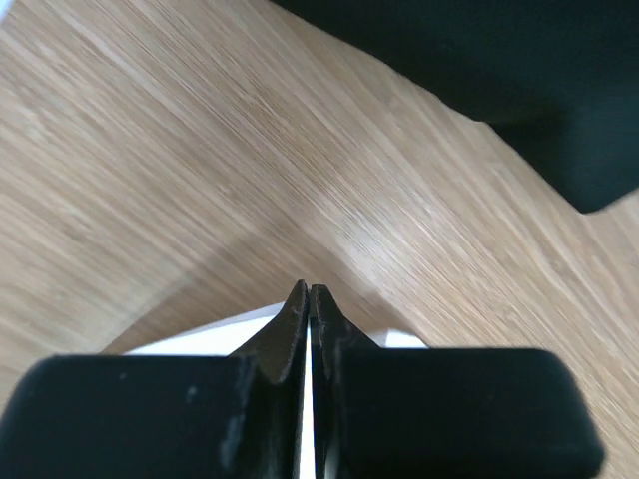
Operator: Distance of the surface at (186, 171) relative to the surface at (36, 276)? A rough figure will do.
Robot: approximately 9 cm
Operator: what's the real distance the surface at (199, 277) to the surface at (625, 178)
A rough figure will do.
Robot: approximately 18 cm
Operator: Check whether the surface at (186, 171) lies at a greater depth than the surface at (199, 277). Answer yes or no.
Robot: no
